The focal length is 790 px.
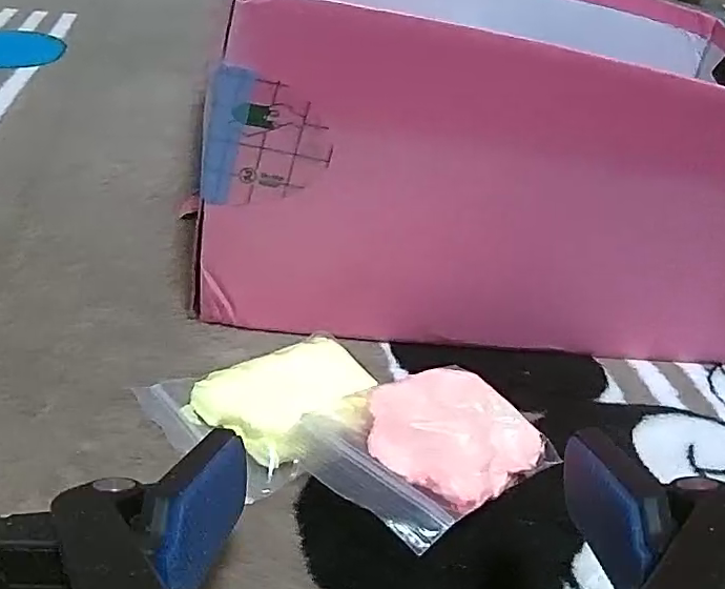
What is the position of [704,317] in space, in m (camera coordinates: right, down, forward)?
(0.131, 0.010, 0.282)

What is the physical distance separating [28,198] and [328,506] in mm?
182

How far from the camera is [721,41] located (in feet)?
1.352

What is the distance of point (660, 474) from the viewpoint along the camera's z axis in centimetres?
23.3

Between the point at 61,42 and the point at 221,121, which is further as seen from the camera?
the point at 61,42

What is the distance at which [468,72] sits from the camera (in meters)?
0.217

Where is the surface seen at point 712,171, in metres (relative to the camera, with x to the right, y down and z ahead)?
(0.118, -0.041, 0.245)

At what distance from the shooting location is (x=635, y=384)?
0.897 feet

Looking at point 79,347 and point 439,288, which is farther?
point 439,288

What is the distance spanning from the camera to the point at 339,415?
0.688ft

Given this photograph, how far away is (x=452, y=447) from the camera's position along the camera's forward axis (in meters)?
0.204

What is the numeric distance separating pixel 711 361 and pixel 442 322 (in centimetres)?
12.0

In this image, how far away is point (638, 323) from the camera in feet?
0.913

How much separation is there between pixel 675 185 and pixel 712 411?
8.6 centimetres

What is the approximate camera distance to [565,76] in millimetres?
220

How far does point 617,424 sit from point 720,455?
0.130 feet

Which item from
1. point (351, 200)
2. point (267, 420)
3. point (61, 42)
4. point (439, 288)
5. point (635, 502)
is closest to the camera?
point (635, 502)

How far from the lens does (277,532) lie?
18.6 cm

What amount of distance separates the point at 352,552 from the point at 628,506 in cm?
9.7

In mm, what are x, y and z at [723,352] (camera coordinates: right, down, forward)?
(145, 25, 294)

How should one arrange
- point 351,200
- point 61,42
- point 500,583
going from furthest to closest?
point 61,42, point 351,200, point 500,583

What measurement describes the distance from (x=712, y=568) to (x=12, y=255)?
0.809 ft

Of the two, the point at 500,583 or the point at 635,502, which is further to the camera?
the point at 500,583
